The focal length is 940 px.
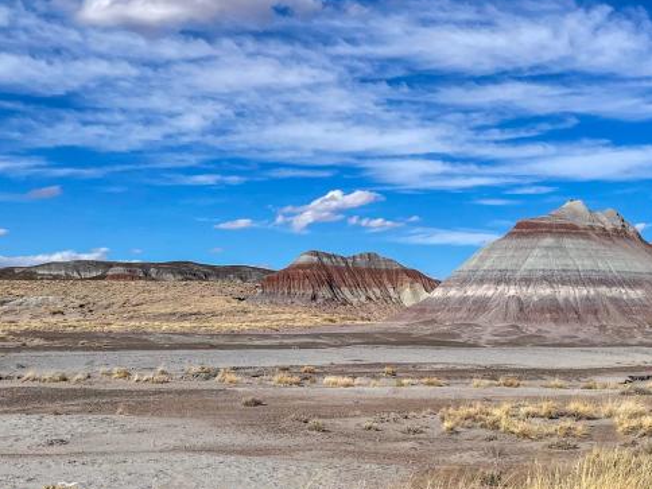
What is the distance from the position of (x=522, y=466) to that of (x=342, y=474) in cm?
280

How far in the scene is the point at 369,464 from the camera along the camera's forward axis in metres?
15.8

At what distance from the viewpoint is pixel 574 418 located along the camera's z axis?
23.3 meters

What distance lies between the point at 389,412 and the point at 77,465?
35.4 ft

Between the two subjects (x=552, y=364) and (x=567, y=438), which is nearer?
(x=567, y=438)

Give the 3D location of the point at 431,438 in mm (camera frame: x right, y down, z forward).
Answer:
(2197, 4021, 19431)

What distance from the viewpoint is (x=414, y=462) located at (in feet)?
52.3

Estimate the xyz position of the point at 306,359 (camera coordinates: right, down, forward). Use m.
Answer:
(-0.98, 5.91, 48.51)

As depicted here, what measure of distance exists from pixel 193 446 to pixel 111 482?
446 cm

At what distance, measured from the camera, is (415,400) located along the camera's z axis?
28.0 m

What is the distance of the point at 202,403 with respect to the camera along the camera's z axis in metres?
26.7

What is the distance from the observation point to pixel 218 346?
56.2 meters

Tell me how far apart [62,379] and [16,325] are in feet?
158

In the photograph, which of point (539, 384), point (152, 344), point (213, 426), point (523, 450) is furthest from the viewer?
point (152, 344)

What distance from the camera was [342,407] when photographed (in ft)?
85.0

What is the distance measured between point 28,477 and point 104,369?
2462 cm

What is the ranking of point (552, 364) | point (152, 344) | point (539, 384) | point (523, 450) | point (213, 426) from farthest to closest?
point (152, 344) > point (552, 364) > point (539, 384) > point (213, 426) > point (523, 450)

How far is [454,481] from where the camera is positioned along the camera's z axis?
13.2 metres

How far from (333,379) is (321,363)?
12080 millimetres

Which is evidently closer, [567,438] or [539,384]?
[567,438]

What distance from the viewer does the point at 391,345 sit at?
2498 inches

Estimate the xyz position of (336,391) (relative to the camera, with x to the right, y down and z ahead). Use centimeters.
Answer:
(35, 487, 3116)
